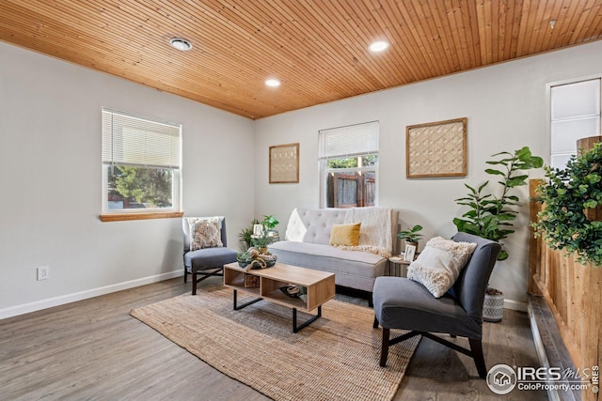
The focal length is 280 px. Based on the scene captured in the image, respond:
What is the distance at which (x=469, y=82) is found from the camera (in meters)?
3.23

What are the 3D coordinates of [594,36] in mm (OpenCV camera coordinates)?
(2671, -1496, 2541)

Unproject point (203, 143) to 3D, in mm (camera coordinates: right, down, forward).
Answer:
(-1542, -909, 4430)

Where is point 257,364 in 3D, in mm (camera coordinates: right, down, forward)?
(-306, 1151, 1956)

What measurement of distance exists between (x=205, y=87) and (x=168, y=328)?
295 cm

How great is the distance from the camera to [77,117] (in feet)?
10.2

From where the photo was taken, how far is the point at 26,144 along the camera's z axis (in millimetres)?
2785

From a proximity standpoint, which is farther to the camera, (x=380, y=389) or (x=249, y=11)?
(x=249, y=11)

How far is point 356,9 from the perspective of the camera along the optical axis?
7.22 feet

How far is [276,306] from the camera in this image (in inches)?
117

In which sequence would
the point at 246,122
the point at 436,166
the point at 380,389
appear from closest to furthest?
the point at 380,389 < the point at 436,166 < the point at 246,122

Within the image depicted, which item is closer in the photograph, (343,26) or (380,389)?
(380,389)

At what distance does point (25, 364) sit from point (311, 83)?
3.77 metres

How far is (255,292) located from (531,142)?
321cm

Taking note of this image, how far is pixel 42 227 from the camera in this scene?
2.89m

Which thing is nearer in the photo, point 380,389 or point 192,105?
point 380,389

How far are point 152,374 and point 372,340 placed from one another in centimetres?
162

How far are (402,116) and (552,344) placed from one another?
2.79 m

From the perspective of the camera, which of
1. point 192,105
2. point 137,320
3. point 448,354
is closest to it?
point 448,354

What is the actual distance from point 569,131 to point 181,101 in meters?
4.68

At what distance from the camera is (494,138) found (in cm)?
309

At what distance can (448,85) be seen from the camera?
3363 millimetres

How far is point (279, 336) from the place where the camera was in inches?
92.2
